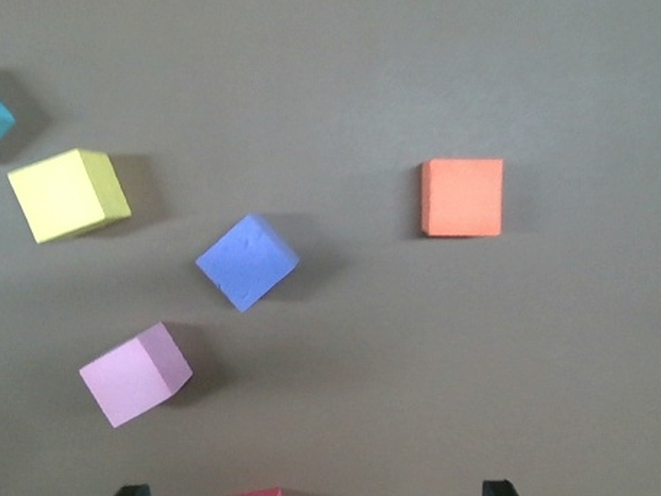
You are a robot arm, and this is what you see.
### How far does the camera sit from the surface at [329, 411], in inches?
About 21.3 in

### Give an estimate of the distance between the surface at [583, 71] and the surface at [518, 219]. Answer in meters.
About 0.142 m

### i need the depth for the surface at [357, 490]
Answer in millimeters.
About 548 mm

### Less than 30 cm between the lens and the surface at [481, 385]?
Nope

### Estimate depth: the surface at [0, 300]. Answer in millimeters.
About 548 mm

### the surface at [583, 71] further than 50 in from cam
Nope

